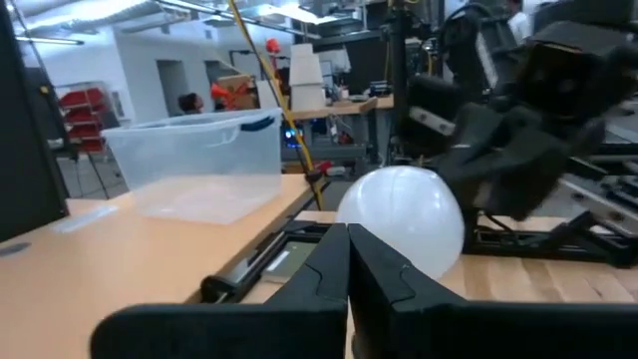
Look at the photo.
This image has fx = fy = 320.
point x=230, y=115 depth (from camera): 99 centimetres.
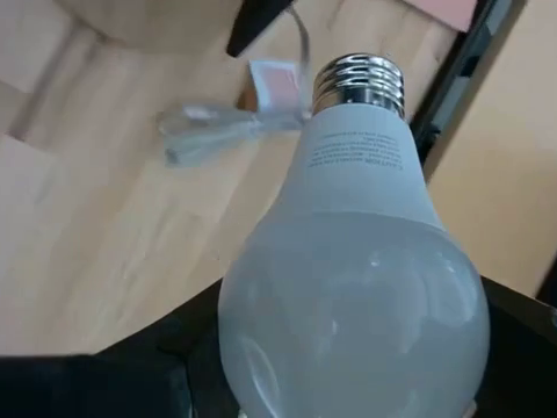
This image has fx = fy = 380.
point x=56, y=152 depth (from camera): 29 centimetres.
